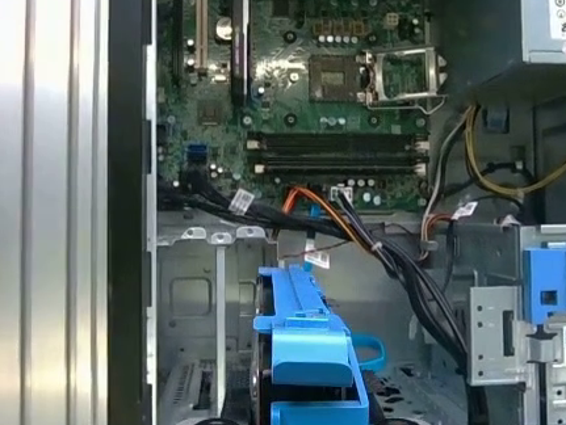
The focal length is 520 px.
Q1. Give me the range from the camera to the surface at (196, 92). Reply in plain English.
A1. About 18 inches.

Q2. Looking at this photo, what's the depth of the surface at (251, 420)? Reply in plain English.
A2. It's 5 inches away.

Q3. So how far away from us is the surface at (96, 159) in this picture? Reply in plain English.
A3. Somewhere near 18 inches.

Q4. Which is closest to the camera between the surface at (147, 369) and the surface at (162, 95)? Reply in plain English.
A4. The surface at (147, 369) is nearer the lens.

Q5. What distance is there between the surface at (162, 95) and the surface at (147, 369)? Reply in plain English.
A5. Straight line: 10 inches.

